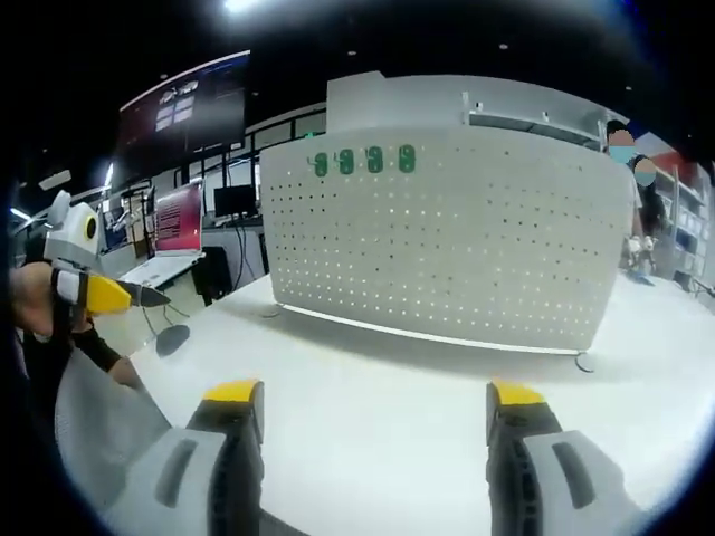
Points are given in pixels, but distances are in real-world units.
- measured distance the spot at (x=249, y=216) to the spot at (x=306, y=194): 110.7 inches
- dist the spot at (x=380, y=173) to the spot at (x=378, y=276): 7.0 inches
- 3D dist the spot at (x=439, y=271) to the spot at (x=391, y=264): 3.2 inches
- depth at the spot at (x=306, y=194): 16.3 inches
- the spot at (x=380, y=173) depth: 13.9 inches
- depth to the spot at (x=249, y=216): 107.4 inches
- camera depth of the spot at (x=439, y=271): 14.7 inches
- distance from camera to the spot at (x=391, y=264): 15.8 inches
